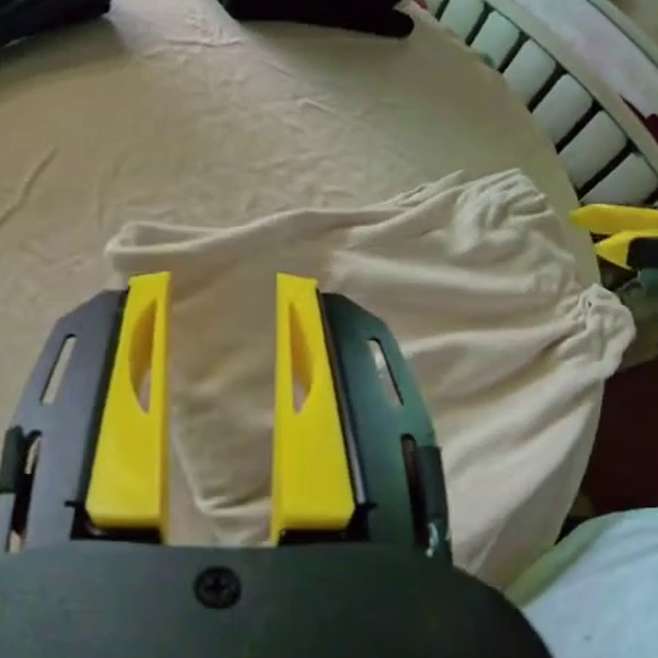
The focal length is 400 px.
Operator: What's the range from the camera to point (198, 534)? Round it.
Robot: Roughly 20 cm
Operator: Estimate the camera's range to point (203, 82). Round it.
Robot: Roughly 33 cm
Operator: I need to know which is nearer the camera, point (546, 172) or point (236, 217).
Robot: Point (236, 217)
Operator: Work out which of point (571, 242) and point (214, 96) is closer to the camera.
Robot: Point (214, 96)
Operator: Work out how far point (3, 87) is from the camera's viewpoint. Round it.
Robot: Roughly 24 cm
